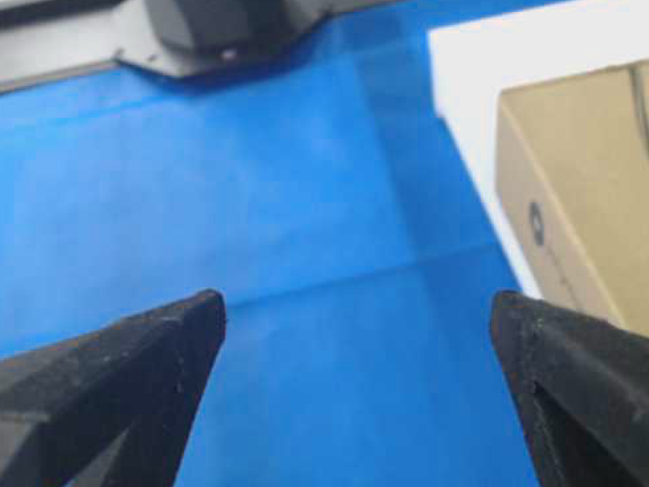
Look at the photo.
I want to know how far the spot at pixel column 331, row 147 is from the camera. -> 575 mm, roughly.
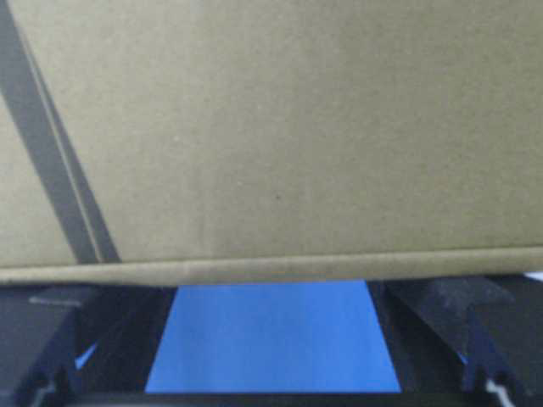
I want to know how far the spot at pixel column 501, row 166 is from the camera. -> 93 mm, roughly.
